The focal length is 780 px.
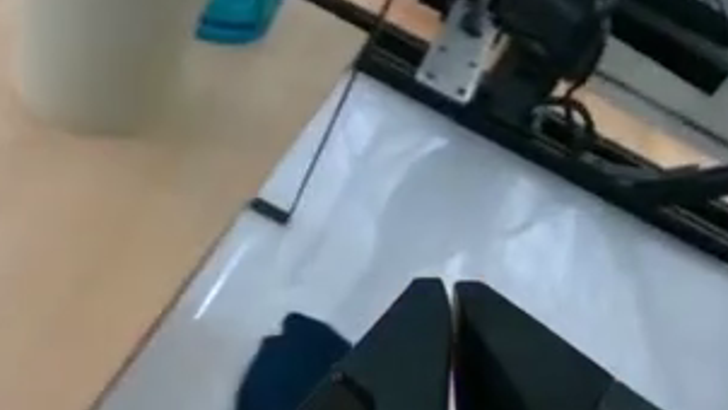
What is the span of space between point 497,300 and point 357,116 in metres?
0.555

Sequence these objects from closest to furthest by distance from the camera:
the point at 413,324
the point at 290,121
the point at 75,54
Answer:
1. the point at 413,324
2. the point at 75,54
3. the point at 290,121

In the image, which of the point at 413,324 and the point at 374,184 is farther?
the point at 374,184

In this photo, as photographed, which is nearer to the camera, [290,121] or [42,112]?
[42,112]

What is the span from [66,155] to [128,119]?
0.026m

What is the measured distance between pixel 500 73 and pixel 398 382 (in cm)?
62.7

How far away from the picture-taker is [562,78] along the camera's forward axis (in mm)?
657

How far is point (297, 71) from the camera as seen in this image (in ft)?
1.223

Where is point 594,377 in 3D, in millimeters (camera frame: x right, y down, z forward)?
(22, 17, 76)

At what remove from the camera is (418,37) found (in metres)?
0.752

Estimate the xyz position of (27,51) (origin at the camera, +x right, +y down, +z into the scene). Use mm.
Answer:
(-120, -55, 278)

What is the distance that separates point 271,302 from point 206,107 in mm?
175

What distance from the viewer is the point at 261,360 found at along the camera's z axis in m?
0.439

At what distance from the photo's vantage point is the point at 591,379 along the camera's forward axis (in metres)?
0.075

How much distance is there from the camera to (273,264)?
49.4cm

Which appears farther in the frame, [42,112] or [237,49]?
[237,49]

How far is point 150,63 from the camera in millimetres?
277

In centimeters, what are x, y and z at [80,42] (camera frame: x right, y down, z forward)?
(-9.5, -5.5, 26.3)

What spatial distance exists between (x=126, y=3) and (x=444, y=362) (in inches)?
8.25

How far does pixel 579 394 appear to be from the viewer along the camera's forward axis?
0.236 feet

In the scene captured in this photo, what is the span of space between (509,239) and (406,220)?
8.9 centimetres

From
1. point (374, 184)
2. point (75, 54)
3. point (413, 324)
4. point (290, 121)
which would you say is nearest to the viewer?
point (413, 324)

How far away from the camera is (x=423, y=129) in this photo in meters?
0.671
